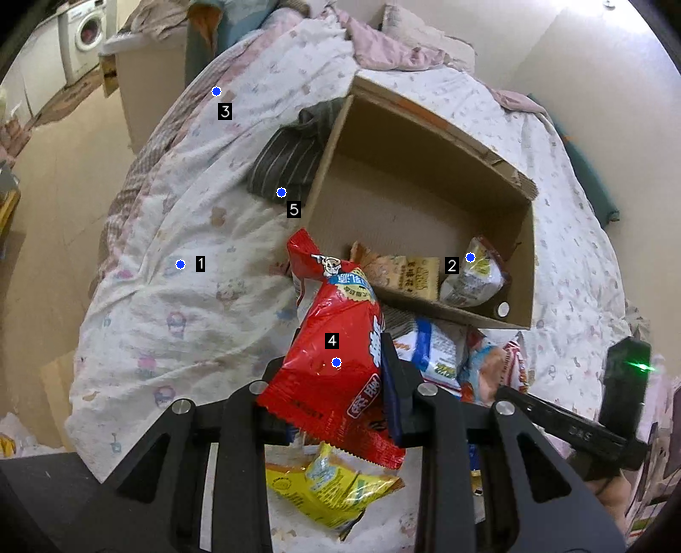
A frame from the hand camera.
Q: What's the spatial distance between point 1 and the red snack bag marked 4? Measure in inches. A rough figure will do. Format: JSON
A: {"answer_in": 9}
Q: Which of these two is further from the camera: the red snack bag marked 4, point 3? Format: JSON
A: {"answer": "point 3"}
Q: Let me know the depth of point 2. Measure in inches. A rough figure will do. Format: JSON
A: {"answer_in": 10}
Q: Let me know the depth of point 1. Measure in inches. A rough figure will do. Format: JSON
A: {"answer_in": 9}
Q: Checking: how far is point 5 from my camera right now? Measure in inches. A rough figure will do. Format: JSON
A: {"answer_in": 11}
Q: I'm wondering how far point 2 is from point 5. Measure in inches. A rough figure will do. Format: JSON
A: {"answer_in": 9}
